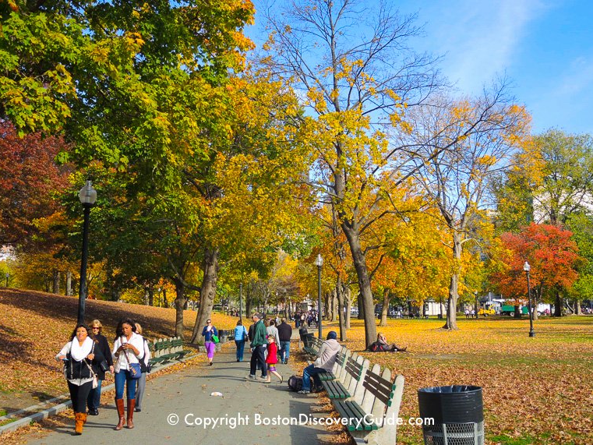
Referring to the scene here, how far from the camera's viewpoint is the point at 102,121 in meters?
12.9

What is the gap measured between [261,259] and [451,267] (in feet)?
35.4

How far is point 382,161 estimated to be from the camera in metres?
18.7

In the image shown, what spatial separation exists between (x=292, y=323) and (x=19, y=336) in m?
63.2

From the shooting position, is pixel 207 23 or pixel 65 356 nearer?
pixel 65 356

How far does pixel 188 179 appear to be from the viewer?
27062mm

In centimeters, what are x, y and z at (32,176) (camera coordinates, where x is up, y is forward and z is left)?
(270, 3232, 1550)

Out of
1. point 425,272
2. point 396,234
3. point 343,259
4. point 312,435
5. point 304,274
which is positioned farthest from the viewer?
point 304,274

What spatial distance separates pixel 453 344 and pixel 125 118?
19.6 m

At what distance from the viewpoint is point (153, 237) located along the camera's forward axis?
1139 inches

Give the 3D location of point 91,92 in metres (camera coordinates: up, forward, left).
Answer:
(2.87, 12.12, 4.51)

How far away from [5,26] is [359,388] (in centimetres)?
880

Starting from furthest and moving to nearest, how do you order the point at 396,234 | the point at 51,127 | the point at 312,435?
the point at 396,234
the point at 51,127
the point at 312,435

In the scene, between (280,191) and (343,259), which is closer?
(280,191)

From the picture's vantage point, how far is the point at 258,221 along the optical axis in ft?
68.5

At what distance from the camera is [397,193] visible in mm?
20952

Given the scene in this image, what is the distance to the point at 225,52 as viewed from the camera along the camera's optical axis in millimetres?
16378

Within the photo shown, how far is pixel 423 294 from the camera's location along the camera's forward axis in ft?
103

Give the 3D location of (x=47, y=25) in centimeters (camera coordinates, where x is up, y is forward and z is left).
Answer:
(380, 1062, 481)

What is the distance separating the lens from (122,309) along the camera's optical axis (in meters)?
37.2

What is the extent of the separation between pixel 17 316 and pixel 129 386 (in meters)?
16.0

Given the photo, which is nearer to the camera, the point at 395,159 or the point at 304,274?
the point at 395,159

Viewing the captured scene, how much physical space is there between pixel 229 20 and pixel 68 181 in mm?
21210
